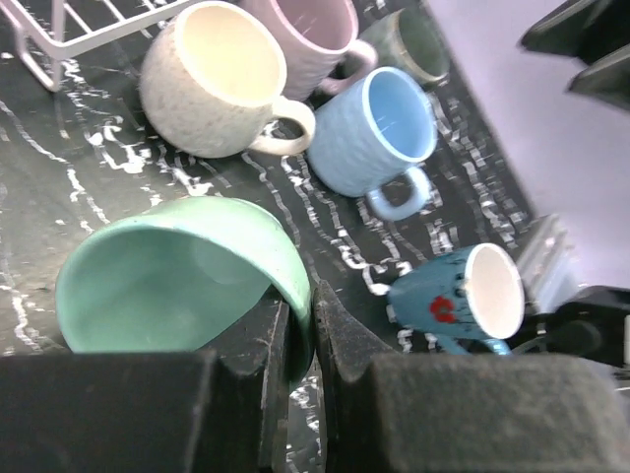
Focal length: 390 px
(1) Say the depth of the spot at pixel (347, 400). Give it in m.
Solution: I'd estimate 0.047 m.
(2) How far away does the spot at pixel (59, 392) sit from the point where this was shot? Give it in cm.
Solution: That's 3.2 cm.
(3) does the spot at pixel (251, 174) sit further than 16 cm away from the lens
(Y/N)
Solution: Y.
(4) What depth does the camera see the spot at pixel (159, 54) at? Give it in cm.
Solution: About 24.3 cm from the camera.
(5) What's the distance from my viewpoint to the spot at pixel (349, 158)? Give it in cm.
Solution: The depth is 34.7 cm.
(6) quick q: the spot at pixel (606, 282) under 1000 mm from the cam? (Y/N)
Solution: Y.
